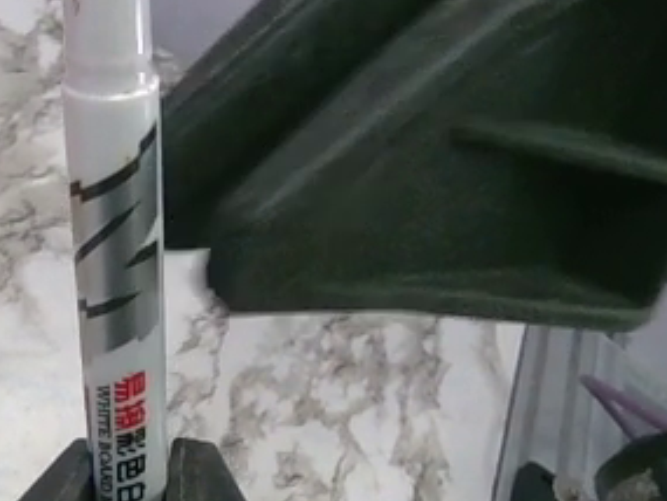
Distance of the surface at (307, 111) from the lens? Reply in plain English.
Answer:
About 0.123m from the camera.
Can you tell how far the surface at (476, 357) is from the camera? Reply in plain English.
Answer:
Looks like 0.658m.
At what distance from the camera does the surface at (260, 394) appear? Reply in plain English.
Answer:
0.512m.
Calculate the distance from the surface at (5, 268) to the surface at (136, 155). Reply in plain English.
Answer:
About 0.404m.
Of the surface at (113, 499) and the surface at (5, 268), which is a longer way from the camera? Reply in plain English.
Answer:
Looks like the surface at (5, 268).
